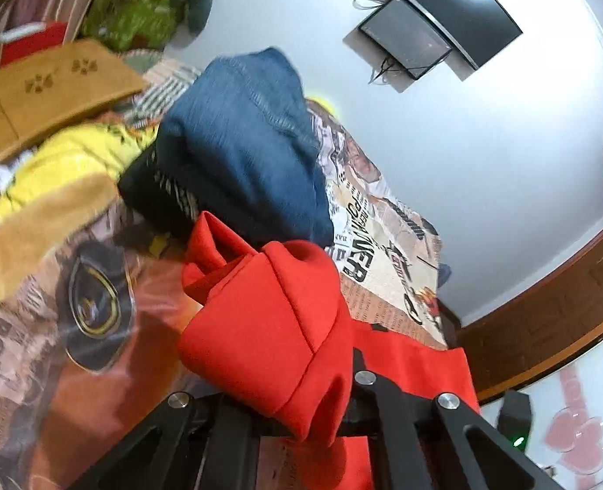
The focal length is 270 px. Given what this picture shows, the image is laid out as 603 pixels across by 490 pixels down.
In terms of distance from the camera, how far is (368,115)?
129.1 cm

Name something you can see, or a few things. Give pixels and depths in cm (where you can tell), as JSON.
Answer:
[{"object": "red garment", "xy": [270, 325]}, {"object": "cardboard box", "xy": [42, 88]}, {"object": "printed bedspread", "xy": [380, 246]}, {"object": "black garment", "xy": [156, 193], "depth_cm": 28.6}]

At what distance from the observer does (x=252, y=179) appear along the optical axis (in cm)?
24.1

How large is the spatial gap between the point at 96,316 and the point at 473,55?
64.18 inches

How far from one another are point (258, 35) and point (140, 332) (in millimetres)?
1473

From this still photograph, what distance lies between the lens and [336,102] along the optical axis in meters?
1.279

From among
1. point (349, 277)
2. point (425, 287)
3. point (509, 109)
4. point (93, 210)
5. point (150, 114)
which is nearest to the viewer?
point (93, 210)

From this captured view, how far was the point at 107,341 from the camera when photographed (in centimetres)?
20.7

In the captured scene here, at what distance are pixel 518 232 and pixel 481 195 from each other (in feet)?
1.634

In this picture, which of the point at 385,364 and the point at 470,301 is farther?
the point at 470,301

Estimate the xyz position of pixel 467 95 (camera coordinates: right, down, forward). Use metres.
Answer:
(0.875, -0.822, 1.082)

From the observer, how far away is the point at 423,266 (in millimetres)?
766

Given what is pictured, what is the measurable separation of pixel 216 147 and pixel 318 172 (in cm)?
19.3

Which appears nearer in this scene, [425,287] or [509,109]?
[425,287]

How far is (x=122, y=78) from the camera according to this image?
0.435 m

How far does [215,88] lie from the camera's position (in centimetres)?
21.5

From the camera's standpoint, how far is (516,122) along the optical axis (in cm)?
107.0

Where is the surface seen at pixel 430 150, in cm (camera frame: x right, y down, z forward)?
(71.8, -54.6, 133.0)
